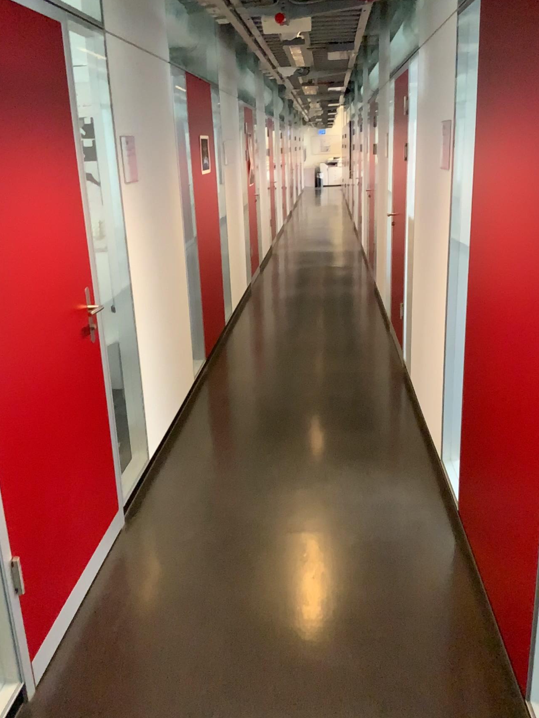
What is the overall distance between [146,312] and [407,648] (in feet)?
6.78

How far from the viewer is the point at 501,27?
1996 mm

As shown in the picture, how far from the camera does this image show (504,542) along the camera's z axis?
2.05 m

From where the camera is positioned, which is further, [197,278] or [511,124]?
[197,278]

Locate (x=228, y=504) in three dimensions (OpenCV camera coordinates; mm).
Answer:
(-196, 693, 3217)

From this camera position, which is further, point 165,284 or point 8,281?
point 165,284

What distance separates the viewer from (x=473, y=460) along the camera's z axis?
262 centimetres

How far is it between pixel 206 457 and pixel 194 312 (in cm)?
142

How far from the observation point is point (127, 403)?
10.9 ft

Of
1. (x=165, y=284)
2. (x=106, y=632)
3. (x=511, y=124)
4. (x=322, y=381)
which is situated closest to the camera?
(x=511, y=124)

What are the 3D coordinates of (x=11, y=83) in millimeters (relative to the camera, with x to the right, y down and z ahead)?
(-780, -834, 2003)

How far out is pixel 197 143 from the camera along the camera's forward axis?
4.82 metres

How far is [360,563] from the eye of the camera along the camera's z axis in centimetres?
272

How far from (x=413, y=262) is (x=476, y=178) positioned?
1.80 m

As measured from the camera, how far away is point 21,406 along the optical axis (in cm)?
205

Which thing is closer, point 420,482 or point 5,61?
point 5,61

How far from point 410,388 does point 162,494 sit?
1919mm

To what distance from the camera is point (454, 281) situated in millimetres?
2855

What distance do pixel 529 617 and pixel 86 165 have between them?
7.31 feet

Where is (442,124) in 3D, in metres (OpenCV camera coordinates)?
(0.83, -1.13, 3.21)

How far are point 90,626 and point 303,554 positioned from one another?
88cm

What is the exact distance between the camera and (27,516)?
2096mm

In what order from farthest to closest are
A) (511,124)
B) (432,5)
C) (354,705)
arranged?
(432,5)
(354,705)
(511,124)
